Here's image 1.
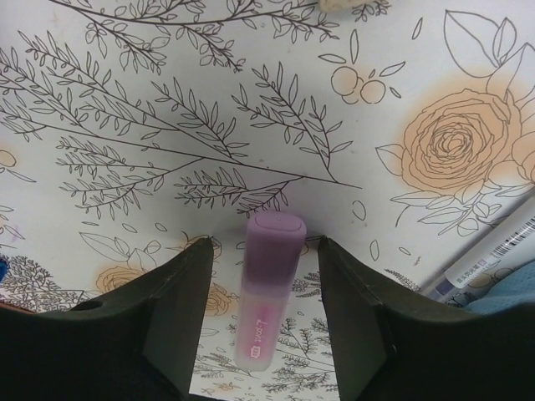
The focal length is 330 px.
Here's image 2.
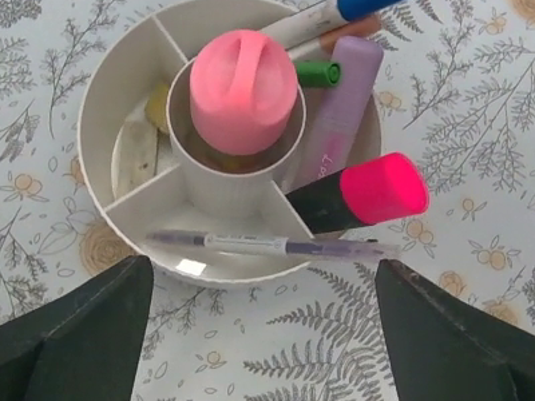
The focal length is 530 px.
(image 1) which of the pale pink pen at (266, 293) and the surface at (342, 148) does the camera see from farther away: It would be the pale pink pen at (266, 293).
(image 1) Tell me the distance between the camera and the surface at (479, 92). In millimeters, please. About 108 millimeters.
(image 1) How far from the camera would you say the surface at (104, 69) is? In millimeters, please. Depth: 112 millimeters.
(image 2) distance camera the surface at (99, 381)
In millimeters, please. Roughly 107 millimeters from the viewpoint.
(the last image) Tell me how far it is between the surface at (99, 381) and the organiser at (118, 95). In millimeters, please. 201 millimeters
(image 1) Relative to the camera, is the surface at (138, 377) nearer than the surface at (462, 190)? yes
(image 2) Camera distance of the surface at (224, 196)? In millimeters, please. 251 millimeters.
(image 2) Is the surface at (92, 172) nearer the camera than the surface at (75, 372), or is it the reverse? Should be the surface at (75, 372).
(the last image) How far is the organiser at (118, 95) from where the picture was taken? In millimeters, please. Somewhere near 280 millimeters.
